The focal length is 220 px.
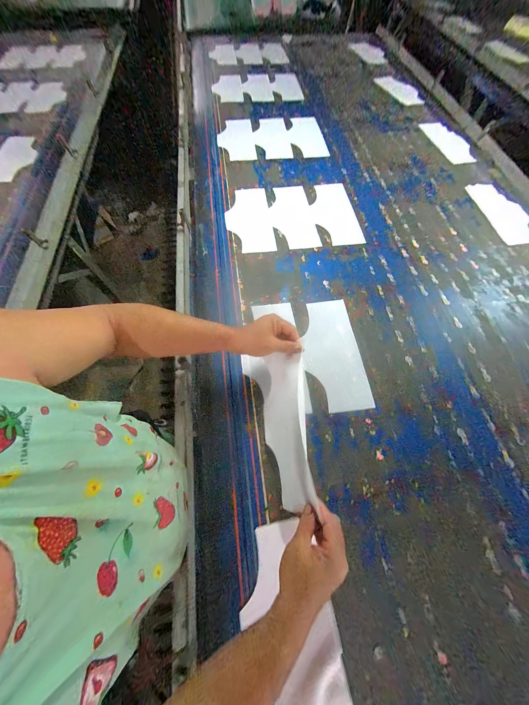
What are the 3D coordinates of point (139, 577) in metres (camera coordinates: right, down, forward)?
(-0.151, 0.272, 0.270)

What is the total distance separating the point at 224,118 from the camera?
1.037 meters

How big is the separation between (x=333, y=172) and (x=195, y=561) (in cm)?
128.1

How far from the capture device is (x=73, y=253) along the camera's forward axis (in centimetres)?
92.1

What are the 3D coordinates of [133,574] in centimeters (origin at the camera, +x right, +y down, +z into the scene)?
(-15.5, 26.2, 26.4)

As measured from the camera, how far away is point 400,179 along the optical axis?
88.6 centimetres

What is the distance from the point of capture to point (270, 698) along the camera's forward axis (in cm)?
25.6

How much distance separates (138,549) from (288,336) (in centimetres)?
39.0

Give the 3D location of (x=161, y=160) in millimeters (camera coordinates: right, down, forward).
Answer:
(-711, -1324, 1546)

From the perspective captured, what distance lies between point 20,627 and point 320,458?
0.438 meters

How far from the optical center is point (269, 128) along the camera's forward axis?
1.081 m

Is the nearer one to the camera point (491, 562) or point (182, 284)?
point (491, 562)

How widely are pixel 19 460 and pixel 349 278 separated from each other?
2.495 ft

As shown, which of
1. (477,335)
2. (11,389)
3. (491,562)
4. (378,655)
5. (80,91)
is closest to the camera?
(11,389)

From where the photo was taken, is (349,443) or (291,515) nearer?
(291,515)

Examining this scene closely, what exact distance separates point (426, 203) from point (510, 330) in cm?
54.2

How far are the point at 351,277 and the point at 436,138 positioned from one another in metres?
1.006

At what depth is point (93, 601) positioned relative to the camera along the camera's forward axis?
0.212 m

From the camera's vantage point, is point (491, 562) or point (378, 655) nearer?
point (378, 655)

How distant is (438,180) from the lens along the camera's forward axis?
903 millimetres

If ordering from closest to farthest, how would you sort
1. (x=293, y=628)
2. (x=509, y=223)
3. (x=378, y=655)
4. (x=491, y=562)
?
(x=293, y=628)
(x=378, y=655)
(x=491, y=562)
(x=509, y=223)

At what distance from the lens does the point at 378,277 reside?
69.1 centimetres

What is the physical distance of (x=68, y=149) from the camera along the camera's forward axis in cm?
91.5
